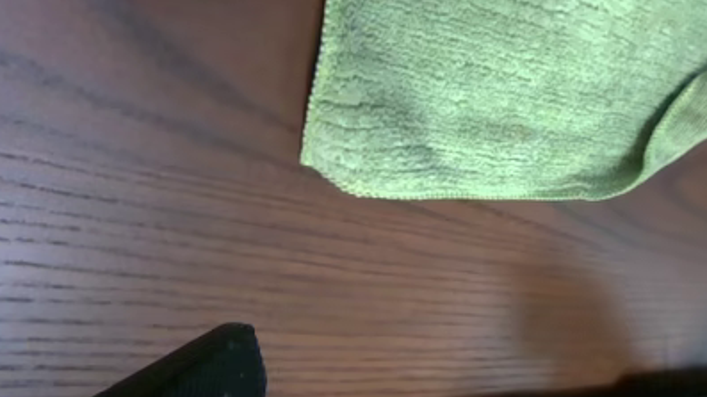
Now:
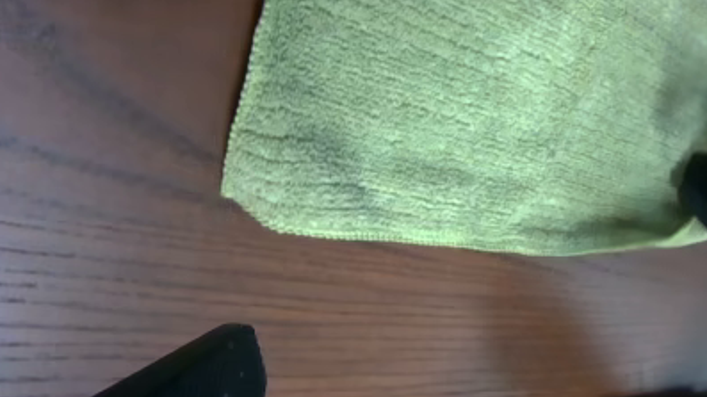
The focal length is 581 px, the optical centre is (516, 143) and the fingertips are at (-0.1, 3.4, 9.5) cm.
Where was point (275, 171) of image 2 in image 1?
[352, 139]
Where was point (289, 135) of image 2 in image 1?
[363, 102]
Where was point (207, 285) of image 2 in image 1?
[245, 238]
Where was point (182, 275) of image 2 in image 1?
[221, 226]
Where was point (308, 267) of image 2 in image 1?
[347, 226]
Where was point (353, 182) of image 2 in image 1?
[422, 143]
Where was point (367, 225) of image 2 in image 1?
[437, 184]
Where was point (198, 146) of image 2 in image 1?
[244, 97]
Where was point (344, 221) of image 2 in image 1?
[416, 182]
